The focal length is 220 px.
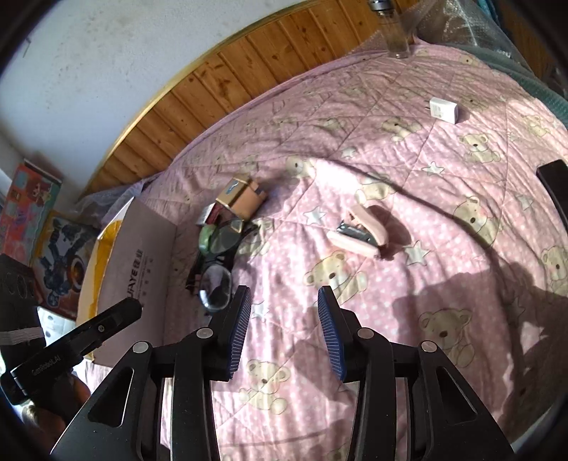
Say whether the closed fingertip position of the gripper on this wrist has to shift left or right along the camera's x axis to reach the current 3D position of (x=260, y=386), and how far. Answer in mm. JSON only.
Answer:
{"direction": "left", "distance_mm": 23}

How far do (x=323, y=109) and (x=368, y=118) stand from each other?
4.57 inches

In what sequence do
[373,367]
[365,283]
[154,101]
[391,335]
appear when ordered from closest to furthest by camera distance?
[373,367]
[391,335]
[365,283]
[154,101]

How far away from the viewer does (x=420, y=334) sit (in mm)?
145

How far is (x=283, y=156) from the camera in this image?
1.159 feet

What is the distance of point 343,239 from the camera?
208 mm

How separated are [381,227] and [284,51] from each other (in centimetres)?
57.3

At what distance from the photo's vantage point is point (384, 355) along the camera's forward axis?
6.5cm

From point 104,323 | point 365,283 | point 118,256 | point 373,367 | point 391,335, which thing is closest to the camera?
point 373,367

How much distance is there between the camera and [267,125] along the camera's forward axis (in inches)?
18.24

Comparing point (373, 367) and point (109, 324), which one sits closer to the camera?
point (373, 367)

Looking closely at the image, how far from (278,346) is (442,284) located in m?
0.172

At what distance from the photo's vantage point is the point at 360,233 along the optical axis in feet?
0.677

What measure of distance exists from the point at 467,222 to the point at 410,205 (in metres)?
0.067

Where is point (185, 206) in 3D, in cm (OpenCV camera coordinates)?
(-21.9, -6.4, 46.3)

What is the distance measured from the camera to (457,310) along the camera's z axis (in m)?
0.135

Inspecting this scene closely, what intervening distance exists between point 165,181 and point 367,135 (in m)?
0.636

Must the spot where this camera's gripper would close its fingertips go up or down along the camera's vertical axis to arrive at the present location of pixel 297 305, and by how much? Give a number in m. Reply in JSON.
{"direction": "down", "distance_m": 0.037}

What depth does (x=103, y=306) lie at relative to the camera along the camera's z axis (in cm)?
22.2

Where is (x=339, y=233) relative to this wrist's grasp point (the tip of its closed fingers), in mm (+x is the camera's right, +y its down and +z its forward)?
(56, -38, 83)

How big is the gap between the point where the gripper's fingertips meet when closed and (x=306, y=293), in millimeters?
100

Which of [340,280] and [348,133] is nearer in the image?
[340,280]

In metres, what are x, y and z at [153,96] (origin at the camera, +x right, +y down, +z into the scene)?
(-0.405, -0.440, 0.504)

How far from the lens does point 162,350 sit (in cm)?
7.1

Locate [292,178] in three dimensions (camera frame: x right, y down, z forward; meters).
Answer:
(0.017, -0.086, 0.324)

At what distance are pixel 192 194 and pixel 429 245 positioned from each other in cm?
46.4

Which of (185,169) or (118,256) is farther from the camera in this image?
(185,169)
